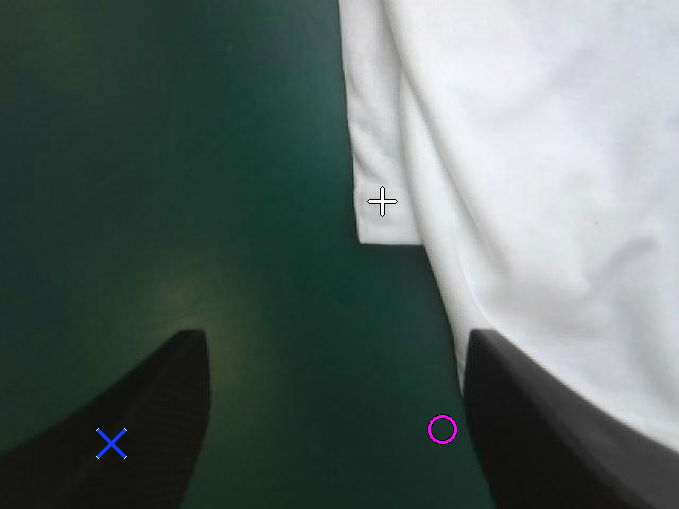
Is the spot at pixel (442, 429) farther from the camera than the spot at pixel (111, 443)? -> Yes
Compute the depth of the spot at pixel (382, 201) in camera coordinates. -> 0.241 meters
